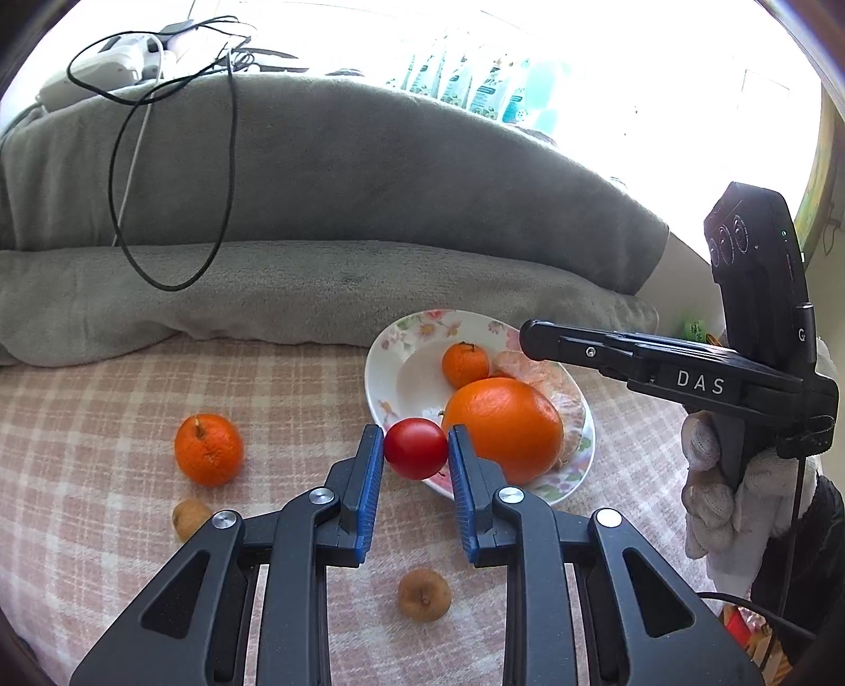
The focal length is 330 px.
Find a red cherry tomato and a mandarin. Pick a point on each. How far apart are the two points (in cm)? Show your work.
Red cherry tomato: at (415, 448), depth ≈ 11.5 cm
Mandarin: at (209, 449), depth ≈ 13.7 cm
Offset in the image plane ≈ 10.7 cm
Depth offset = 13.7 - 11.5 = 2.2 cm
Total distance = √(offset in the image plane² + depth offset²) = √(10.7² + 2.2²) = 10.9 cm
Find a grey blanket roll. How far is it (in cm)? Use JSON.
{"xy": [316, 285], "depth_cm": 21.6}
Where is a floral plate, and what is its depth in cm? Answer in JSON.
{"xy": [393, 369], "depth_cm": 22.7}
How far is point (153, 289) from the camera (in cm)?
16.8
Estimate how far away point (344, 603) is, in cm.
12.5
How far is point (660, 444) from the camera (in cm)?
28.2
